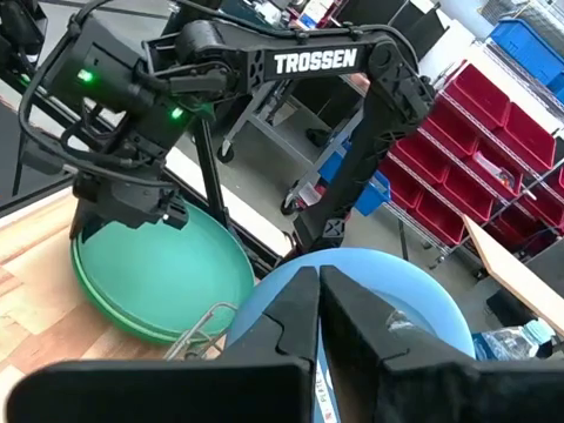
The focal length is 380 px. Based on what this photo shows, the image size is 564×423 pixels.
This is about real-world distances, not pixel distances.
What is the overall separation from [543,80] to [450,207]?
1.193 meters

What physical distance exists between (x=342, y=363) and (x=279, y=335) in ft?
0.063

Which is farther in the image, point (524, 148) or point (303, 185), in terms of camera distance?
point (524, 148)

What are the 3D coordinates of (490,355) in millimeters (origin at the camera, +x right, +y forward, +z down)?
(299, 545, 207)

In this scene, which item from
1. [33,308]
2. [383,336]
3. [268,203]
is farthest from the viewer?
[268,203]

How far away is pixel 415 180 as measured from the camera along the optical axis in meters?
3.475

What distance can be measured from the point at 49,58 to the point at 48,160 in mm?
92

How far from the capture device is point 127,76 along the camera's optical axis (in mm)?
336

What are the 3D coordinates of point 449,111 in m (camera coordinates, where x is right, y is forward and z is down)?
(1.414, 3.224, -0.849)

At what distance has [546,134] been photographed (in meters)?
3.264

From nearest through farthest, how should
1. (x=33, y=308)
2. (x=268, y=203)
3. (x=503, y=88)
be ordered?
(x=33, y=308) < (x=268, y=203) < (x=503, y=88)

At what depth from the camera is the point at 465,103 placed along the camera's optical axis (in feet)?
10.346

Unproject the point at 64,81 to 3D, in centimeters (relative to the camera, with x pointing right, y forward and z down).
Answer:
(-18.4, 31.6, -10.9)

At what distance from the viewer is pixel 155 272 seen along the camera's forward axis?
511mm

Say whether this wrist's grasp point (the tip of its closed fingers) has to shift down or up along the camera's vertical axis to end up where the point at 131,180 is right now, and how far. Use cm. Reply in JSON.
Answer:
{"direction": "up", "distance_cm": 4.9}

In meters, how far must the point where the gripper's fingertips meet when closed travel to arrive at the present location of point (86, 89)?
0.307

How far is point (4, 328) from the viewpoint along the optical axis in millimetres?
368

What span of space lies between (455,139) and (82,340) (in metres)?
3.431

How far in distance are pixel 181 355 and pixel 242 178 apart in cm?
219.3

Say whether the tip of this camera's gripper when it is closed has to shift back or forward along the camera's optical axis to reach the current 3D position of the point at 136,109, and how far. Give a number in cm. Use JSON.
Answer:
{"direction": "forward", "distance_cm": 24.7}

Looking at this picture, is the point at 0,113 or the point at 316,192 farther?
the point at 316,192

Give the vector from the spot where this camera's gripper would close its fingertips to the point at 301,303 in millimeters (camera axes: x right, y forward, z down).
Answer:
(-5, -31, 0)

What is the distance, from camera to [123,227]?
1.718 ft

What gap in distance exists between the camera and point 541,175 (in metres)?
3.254

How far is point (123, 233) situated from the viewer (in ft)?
1.701

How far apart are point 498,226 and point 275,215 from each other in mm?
2523
